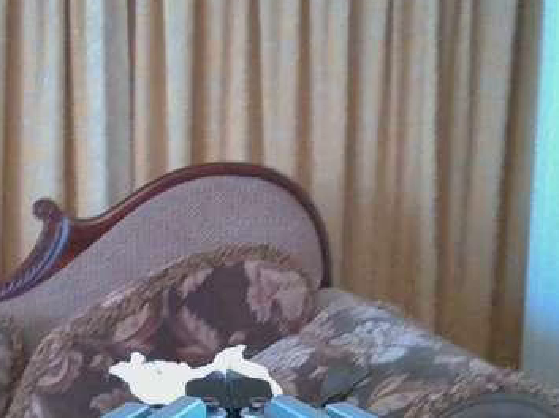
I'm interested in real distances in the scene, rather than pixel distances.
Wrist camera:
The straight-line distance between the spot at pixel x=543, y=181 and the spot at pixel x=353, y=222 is 0.66 metres.
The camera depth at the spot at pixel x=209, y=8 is 2.28 metres.
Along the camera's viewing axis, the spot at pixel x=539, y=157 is 2.10 metres out.
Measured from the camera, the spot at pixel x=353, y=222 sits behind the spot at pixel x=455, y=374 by 1.39 metres.
